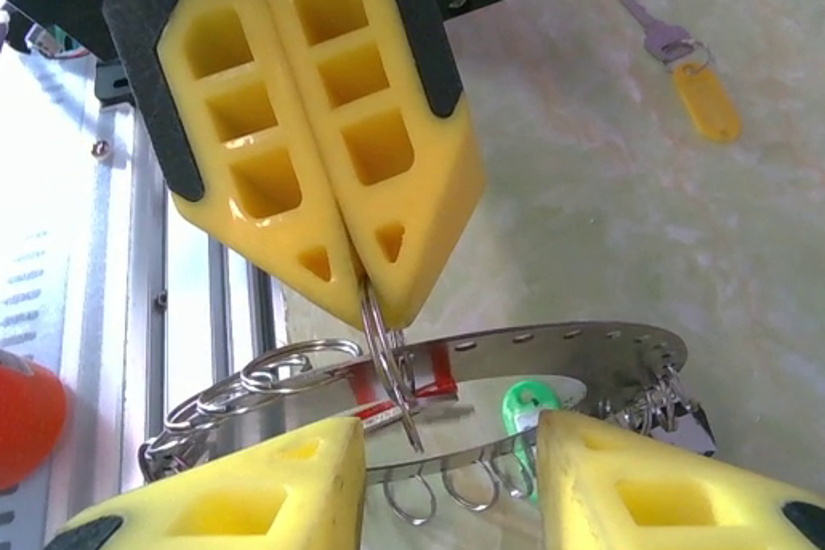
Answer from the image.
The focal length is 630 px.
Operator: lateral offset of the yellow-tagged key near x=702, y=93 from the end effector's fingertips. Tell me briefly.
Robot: Roughly 5.1 inches right for the yellow-tagged key near x=702, y=93.
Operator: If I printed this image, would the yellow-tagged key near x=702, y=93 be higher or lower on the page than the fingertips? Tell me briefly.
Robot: In the image, the yellow-tagged key near x=702, y=93 appears higher than the fingertips.
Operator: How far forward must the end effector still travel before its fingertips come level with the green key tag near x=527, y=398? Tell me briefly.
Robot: Roughly 4.6 inches ahead of the tips.
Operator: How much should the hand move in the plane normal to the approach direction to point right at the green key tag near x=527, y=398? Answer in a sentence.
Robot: In the gripper's frame, pointing the fingers straight at the green key tag near x=527, y=398 calls for a shift of 1.3 inches right and 3.9 inches down.
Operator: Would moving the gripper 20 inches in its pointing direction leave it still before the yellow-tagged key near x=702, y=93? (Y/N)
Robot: N
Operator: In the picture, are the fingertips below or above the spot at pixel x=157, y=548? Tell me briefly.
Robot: In the picture, the fingertips are above the spot at pixel x=157, y=548.
